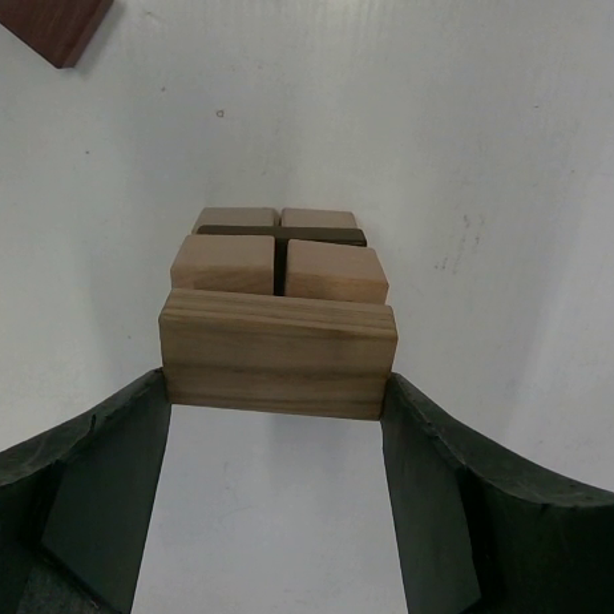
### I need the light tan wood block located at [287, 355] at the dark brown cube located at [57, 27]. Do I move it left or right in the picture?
left

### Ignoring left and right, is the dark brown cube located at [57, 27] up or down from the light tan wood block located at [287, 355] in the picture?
up

